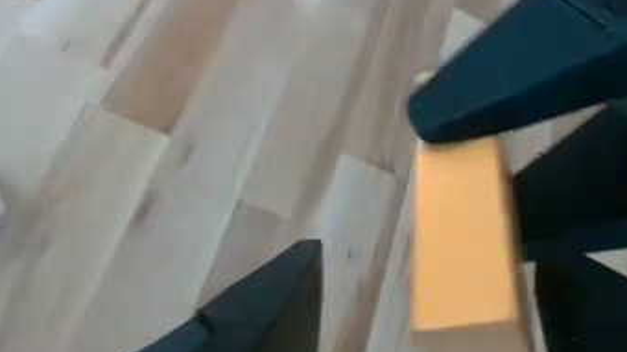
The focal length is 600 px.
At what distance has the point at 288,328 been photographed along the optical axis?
3.06 inches

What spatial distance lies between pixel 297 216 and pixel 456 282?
0.798 feet

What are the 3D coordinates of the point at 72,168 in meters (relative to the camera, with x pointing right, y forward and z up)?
(-0.115, 0.305, 0.004)

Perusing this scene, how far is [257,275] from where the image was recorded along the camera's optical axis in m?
0.09

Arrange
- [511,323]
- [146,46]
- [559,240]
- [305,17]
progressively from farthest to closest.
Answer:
[305,17], [146,46], [559,240], [511,323]

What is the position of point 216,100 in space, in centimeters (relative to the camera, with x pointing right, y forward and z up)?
(-5.2, 33.8, 4.2)

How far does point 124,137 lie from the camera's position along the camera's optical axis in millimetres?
317

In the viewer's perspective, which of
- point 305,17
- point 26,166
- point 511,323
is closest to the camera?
point 511,323

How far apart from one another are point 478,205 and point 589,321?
24mm

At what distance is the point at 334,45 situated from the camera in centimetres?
37.4

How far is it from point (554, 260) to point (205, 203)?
238 mm

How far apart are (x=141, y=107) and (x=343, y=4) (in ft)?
0.48

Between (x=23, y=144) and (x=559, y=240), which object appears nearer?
(x=559, y=240)

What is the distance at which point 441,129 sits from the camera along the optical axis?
10.1cm

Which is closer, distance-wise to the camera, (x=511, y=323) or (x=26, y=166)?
(x=511, y=323)

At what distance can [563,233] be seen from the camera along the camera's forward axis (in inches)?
4.64

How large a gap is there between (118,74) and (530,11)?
0.881ft

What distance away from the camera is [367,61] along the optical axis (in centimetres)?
37.7

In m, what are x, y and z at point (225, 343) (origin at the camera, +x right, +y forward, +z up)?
(-0.010, 0.069, -0.019)

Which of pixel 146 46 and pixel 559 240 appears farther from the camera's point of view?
pixel 146 46

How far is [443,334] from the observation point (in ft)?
0.26

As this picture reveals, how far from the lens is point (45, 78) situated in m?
0.32

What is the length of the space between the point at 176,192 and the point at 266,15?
0.416 feet
